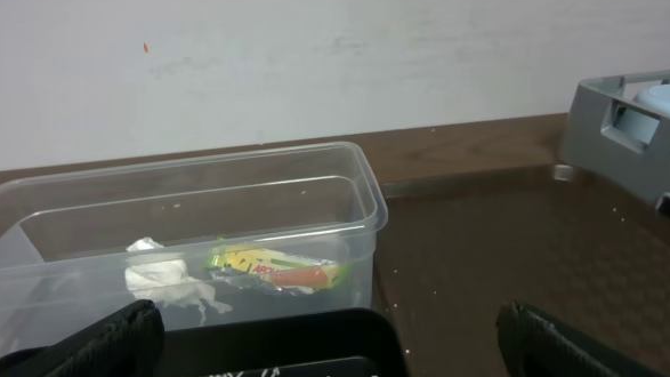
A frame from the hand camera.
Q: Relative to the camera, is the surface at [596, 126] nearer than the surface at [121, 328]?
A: no
